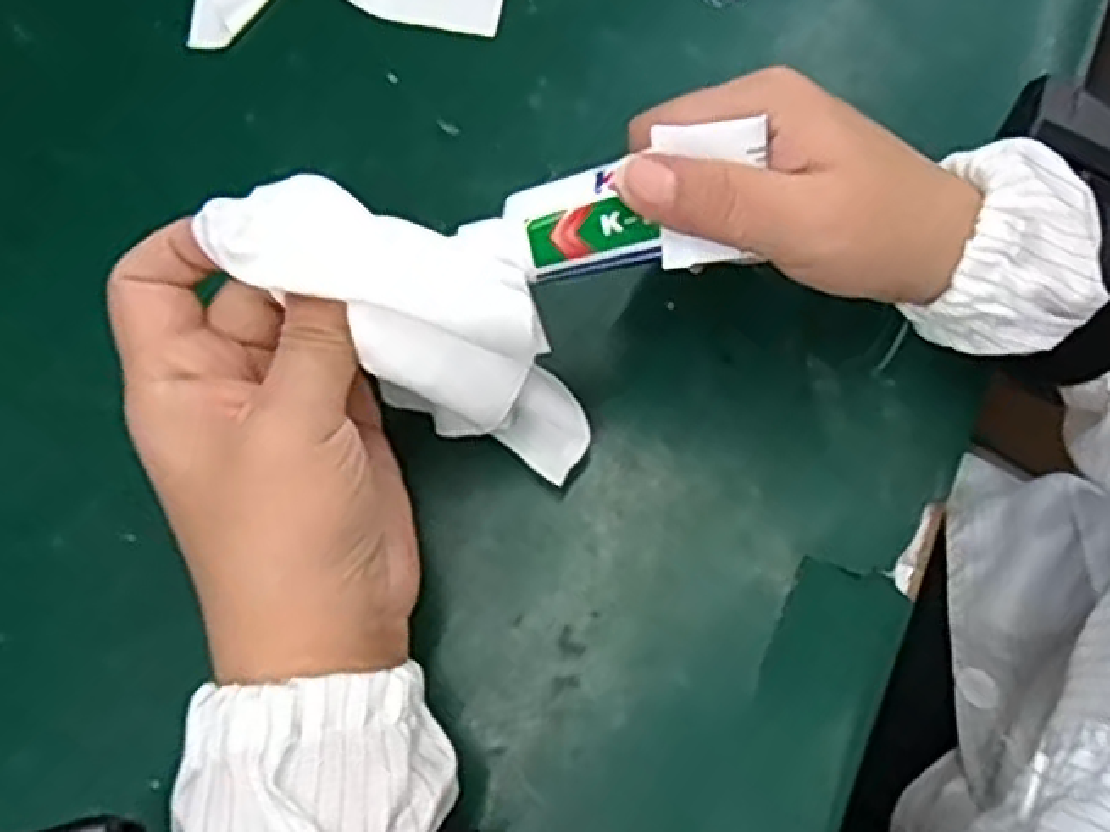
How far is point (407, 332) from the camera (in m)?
0.28
